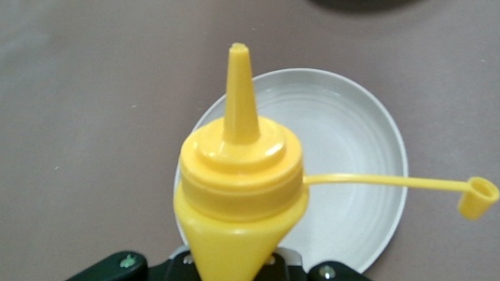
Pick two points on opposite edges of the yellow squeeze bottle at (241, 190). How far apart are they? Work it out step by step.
Actual span ≈ 3.8 cm
Opposite edges: (180, 160), (299, 218)
Span in pixels = √((299 − 180)² + (218 − 160)²) = 132 px
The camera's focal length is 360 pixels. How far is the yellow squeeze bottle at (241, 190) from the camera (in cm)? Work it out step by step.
Distance from the camera = focal length × actual span / span in pixels = 360 × 3.8 / 132 = 10.4 cm
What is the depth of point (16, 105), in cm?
48.9
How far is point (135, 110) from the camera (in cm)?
41.8
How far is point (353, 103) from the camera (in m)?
0.322
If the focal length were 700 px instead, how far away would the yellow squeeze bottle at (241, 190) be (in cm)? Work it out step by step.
Distance from the camera = focal length × actual span / span in pixels = 700 × 3.8 / 132 = 20.2 cm
